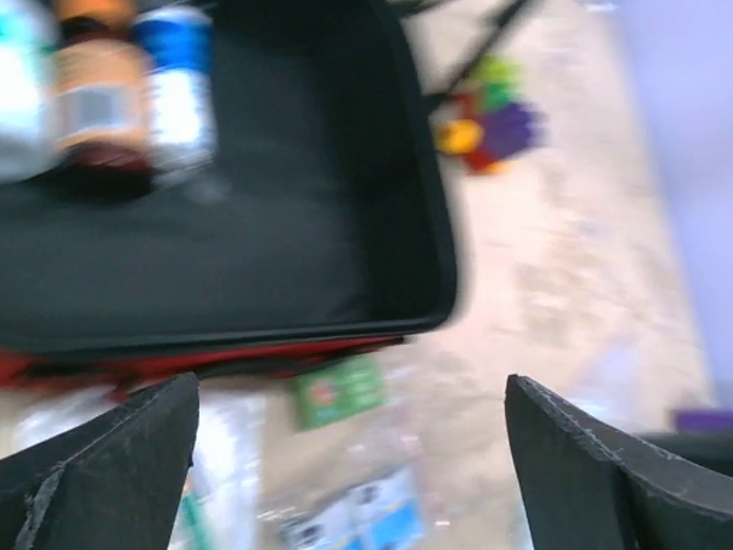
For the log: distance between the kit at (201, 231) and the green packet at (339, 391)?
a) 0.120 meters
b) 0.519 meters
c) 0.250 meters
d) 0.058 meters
a

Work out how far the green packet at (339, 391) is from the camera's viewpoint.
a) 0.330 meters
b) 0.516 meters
a

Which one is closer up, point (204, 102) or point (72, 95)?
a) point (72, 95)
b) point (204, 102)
a

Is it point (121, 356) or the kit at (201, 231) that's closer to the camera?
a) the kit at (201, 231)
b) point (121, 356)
b

